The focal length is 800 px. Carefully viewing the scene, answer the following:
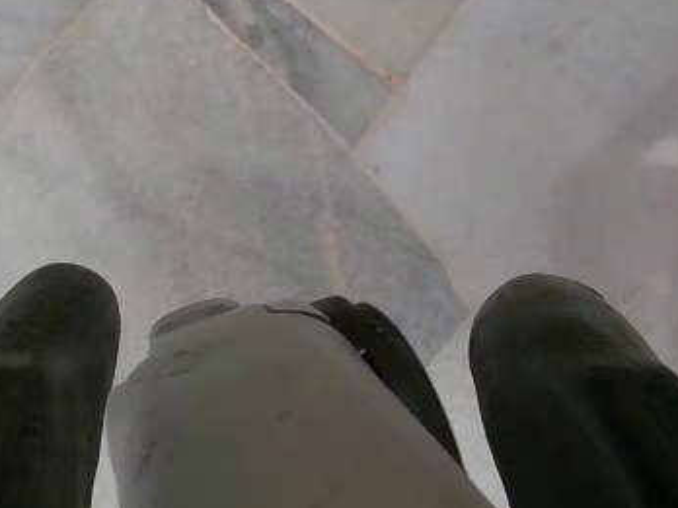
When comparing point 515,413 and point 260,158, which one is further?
point 260,158

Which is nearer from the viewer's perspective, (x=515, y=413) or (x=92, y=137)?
(x=515, y=413)

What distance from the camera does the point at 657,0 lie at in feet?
1.906

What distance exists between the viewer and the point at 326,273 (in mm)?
515

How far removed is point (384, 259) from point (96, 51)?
0.232 meters

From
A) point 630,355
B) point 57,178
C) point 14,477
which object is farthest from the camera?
point 57,178

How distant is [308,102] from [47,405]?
0.477 meters

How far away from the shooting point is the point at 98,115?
1.664 feet

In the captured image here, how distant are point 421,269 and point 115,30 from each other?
0.254m

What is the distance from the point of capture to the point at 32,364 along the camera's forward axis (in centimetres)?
7.1

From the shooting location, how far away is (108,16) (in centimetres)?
51.8

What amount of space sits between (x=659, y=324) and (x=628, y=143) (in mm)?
122

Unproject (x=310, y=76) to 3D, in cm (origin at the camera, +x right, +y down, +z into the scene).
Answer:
(-2.0, -11.7, 53.3)

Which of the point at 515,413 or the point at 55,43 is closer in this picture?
the point at 515,413

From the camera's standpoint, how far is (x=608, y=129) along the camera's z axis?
56.0 cm

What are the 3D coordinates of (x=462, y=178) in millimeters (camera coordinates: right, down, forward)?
(79, -49, 538)

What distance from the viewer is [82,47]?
1.680ft

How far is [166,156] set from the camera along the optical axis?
1.674 ft

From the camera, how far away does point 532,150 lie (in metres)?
0.549

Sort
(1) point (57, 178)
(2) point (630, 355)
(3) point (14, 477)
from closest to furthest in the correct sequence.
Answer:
(3) point (14, 477), (2) point (630, 355), (1) point (57, 178)

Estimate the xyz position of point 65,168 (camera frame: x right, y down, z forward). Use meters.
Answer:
(-0.176, -0.055, 0.499)

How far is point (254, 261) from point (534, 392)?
16.92 inches

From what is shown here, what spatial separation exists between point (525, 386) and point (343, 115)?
0.457 metres
